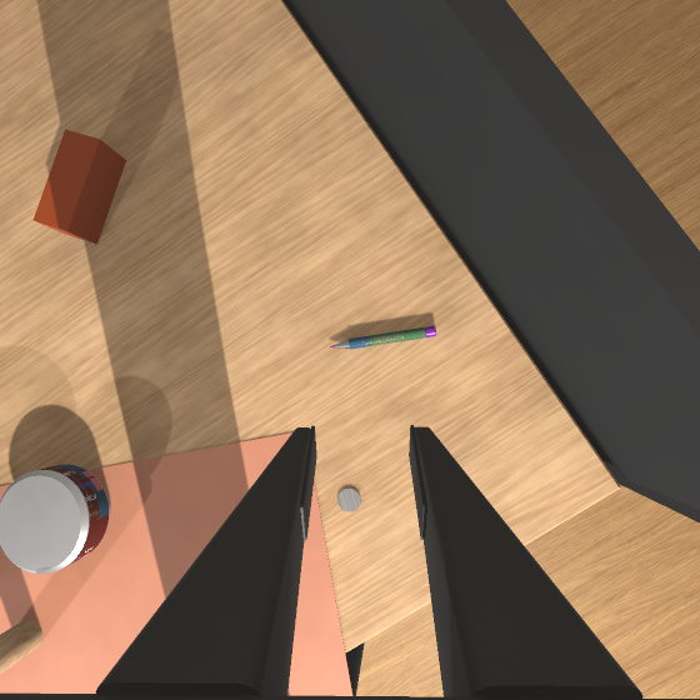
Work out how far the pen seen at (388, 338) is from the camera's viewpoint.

Approximately 38.4cm

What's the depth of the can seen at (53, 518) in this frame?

Approximately 38.0cm

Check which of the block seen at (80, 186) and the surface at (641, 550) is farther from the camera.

The surface at (641, 550)

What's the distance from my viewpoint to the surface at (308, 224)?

Approximately 40.8cm

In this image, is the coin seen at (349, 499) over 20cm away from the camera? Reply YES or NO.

YES

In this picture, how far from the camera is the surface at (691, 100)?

Approximately 106.2cm

